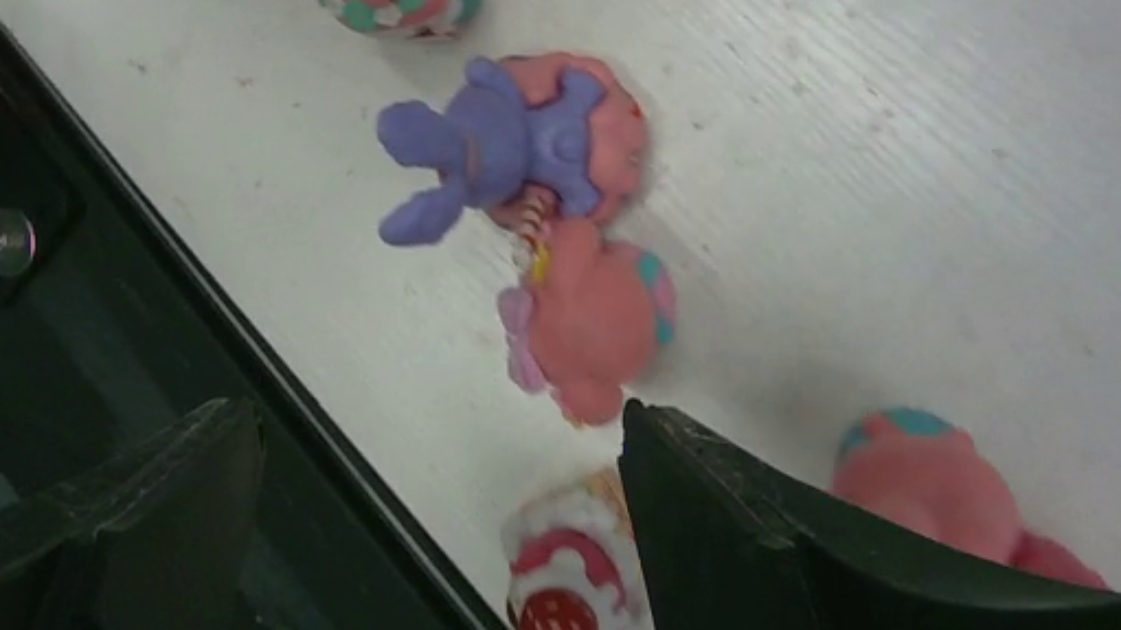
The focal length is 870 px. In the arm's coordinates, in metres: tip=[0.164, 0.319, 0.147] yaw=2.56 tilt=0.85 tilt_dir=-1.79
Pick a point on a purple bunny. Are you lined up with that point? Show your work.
Purple bunny: at (481, 148)
Spot straight below the gripper: (552, 321)
Gap right in the picture ≈ -0.022 m
Gap up in the picture ≈ 0.046 m
Picture right, in the arm's axes = (cos(yaw), sin(yaw)) = (cos(2.56), sin(2.56)) = (-0.836, 0.549)
Picture up, in the arm's axes = (-sin(yaw), cos(yaw)) = (-0.549, -0.836)
Move = gap right * picture right + gap up * picture up = -0.022 * (-0.836, 0.549) + 0.046 * (-0.549, -0.836) = (-0.007, -0.051) m
Target = tip + move = (0.164, 0.319) + (-0.007, -0.051) = (0.157, 0.268) m
Distance to move = sqrt((-0.007)^2 + (-0.051)^2) = 0.051 m
Lined up (within 0.02 m)? 0.051 >= 0.02, so no
